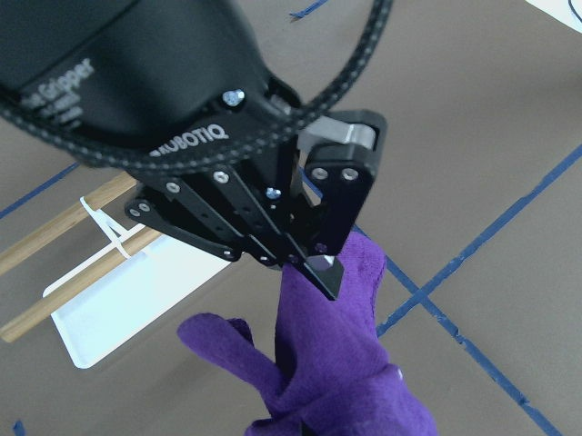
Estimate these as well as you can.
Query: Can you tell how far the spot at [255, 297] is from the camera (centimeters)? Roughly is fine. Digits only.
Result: 45
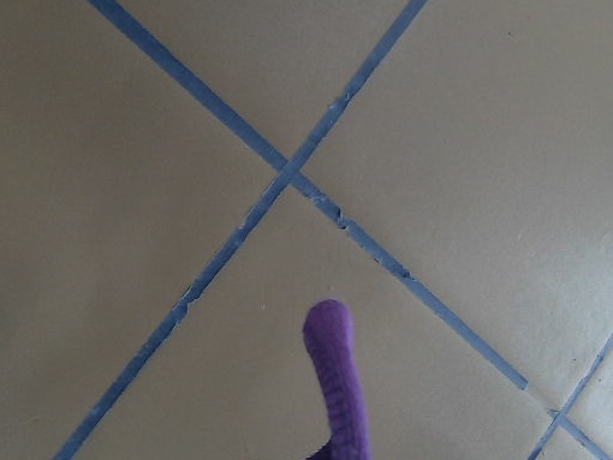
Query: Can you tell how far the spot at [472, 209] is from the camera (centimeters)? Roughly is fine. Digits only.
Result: 43
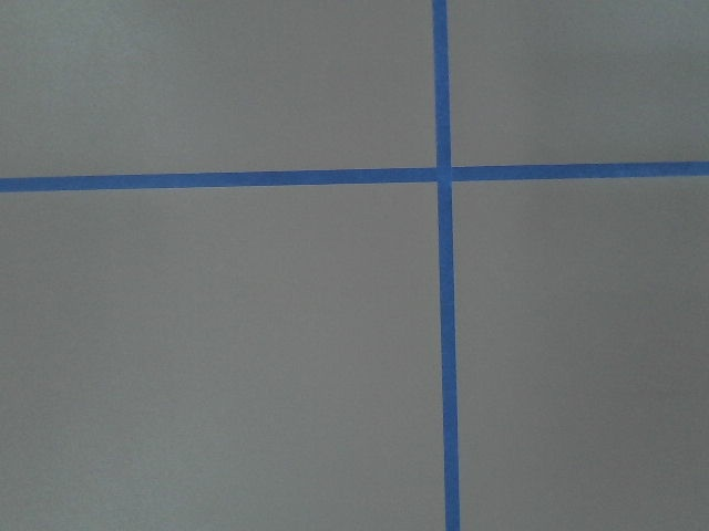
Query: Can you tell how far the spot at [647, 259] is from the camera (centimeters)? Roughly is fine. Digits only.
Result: 35
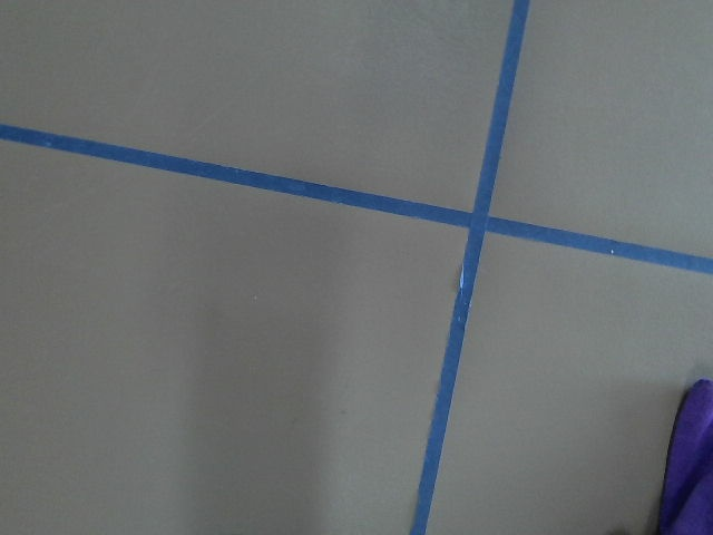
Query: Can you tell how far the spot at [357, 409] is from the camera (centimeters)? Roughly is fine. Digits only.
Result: 34
